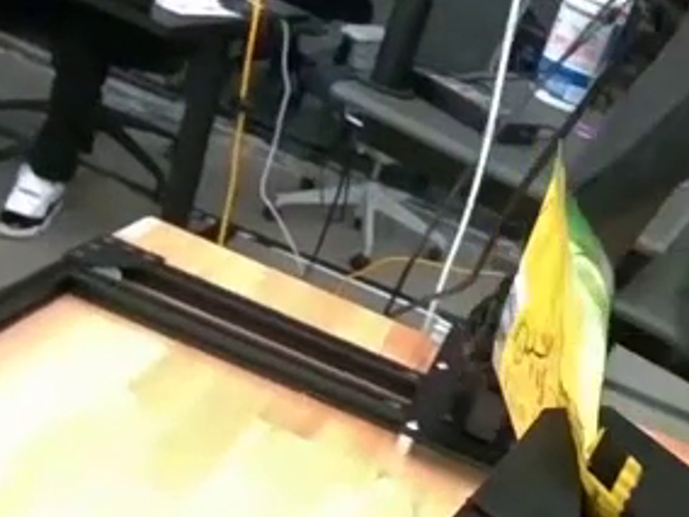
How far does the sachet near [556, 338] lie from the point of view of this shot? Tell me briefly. Its depth is about 10.6cm.
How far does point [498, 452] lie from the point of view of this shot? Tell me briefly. Its depth is about 63.8cm.
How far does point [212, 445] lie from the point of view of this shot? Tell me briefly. Its depth is about 59.4cm.
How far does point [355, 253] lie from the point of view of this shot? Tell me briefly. Its depth is about 272.2cm.
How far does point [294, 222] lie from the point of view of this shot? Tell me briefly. Its depth is about 278.6cm.
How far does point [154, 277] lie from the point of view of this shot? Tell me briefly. Its depth is about 74.8cm.
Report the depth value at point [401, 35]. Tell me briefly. The depth is 103.9cm.
